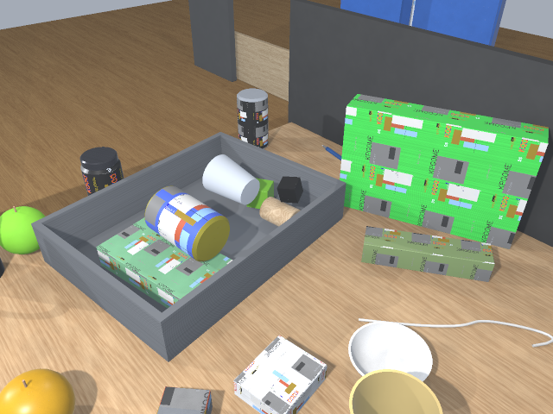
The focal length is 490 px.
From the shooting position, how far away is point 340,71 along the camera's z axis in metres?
1.008

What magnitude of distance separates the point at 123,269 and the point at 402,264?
423mm

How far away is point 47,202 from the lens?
2.174 metres

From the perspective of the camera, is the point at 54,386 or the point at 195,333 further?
the point at 195,333

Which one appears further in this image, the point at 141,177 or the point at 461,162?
the point at 141,177

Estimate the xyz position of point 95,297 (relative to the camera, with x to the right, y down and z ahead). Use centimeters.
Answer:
(-25.6, 12.8, 68.7)

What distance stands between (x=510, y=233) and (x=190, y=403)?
1.837 ft

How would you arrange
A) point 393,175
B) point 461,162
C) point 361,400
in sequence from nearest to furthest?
point 361,400 < point 461,162 < point 393,175

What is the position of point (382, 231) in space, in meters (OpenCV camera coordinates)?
(0.169, 0.039, 0.775)

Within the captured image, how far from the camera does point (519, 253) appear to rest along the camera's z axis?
791mm

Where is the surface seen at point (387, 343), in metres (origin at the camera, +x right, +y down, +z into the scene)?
(0.145, 0.179, 0.635)

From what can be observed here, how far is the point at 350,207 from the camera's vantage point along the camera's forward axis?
2.927 ft

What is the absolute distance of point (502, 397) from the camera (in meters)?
0.577

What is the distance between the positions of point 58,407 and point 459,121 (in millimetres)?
654

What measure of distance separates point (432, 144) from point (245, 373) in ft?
1.468

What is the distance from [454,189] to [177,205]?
439 millimetres

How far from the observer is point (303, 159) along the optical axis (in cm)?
104.2

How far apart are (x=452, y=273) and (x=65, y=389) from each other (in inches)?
21.65

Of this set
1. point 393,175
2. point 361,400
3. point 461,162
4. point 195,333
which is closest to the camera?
point 361,400

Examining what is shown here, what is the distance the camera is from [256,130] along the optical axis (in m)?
1.036

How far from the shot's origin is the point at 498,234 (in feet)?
2.597

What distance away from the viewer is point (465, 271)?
2.407 ft
